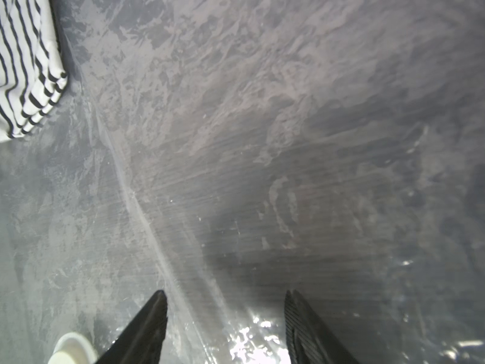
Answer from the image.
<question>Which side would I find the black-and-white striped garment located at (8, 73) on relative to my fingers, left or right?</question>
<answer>left</answer>
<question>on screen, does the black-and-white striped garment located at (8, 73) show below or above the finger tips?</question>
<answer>above</answer>
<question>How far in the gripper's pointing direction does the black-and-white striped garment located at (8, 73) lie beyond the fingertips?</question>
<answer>182 mm</answer>
